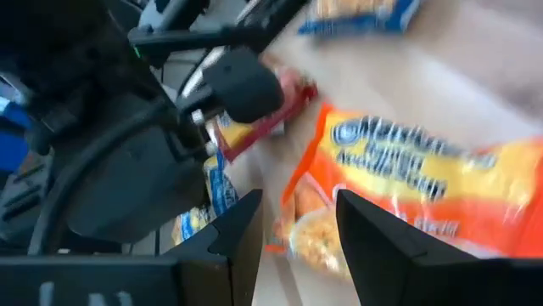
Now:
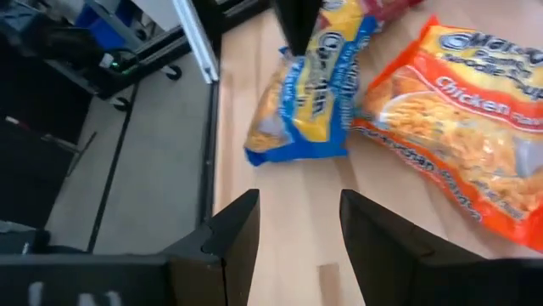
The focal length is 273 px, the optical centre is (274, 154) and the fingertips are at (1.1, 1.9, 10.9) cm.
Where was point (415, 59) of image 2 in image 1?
[313, 163]
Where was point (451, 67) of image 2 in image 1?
[345, 170]
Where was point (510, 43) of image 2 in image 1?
[396, 126]
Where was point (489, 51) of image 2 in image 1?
[377, 141]
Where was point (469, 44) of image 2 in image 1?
[359, 135]
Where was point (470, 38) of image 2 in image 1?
[359, 126]
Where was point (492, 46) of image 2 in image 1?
[379, 133]
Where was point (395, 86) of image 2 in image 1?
[297, 204]
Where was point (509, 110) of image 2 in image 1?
[407, 218]
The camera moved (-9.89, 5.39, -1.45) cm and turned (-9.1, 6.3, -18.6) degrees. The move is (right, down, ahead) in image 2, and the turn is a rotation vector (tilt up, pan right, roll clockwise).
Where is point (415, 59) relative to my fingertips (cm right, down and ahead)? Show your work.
Same point in image 1: (313, 163)
Lens distortion: small
With the camera's turn undone = (313, 163) rotated by (9.1, -6.3, 18.6) degrees = (285, 127)
Parallax in x = 285 - 415 = -130 px
Pixels from centre = 285 - 274 = 11 px
Depth = (focal length × move right - pixels from centre × move ahead) / parallax = (273 × (-9.89) - 11 × (-1.45)) / (-130) = (-2699.97 - (-15.95)) / (-130) = -2684.02 / (-130) = 20.6 cm
Right of the camera = (x - centre x) × depth / focal length = (415 - 274) × 20.6 / 273 = 10.6 cm
Down from the camera = (y - centre y) × depth / focal length = (59 - 154) × 20.6 / 273 = -7.2 cm
From the fingertips = (right, down, depth) - fingertips = (10.6, -7.2, 20.6) - (1.1, 1.9, 10.9) = (9.5, -9.1, 9.7) cm
Between the fingers? no
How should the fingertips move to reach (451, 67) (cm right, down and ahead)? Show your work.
Same point in image 1: (345, 170)
Lens distortion: small
With the camera's turn undone = (345, 170) rotated by (9.1, -6.3, 18.6) degrees = (312, 144)
Parallax in x = 312 - 451 = -139 px
Pixels from centre = 312 - 274 = 38 px
Depth = (focal length × move right - pixels from centre × move ahead) / parallax = (273 × (-9.89) - 38 × (-1.45)) / (-139) = (-2699.97 - (-55.1)) / (-139) = -2644.87 / (-139) = 19.0 cm
Right of the camera ≈ 12.5 cm
Down from the camera ≈ -6.1 cm
From the fingertips = (right, down, depth) - fingertips = (12.5, -6.1, 19.0) - (1.1, 1.9, 10.9) = (11.4, -8.0, 8.1) cm
Between the fingers? no
